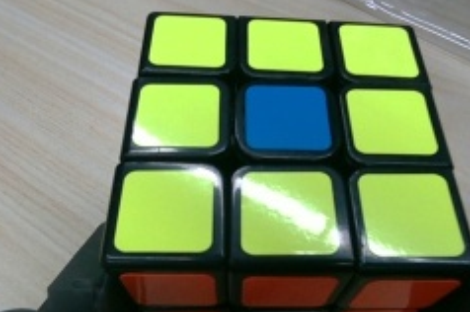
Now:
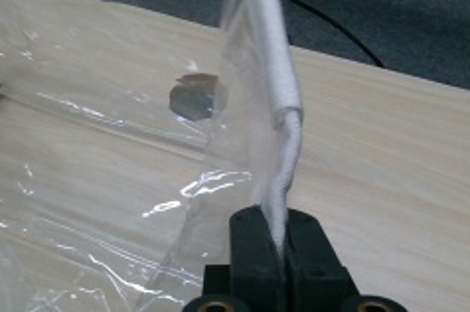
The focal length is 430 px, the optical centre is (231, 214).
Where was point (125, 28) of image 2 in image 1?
out of view
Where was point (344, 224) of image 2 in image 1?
out of view
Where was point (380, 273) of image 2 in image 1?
out of view
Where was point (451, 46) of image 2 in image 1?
out of view
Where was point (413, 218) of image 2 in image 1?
out of view
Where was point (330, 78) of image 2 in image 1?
out of view
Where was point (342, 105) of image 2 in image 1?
out of view
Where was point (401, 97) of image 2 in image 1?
out of view
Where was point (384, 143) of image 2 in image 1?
out of view
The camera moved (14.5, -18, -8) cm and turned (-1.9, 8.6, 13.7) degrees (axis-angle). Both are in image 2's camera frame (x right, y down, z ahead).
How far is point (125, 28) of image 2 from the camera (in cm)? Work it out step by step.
Match in image 1: out of view, so can't triangulate
Depth by eye ~ 39.5 cm
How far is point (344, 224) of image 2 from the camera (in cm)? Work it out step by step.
Match in image 1: out of view, so can't triangulate
Depth by eye ~ 30.3 cm
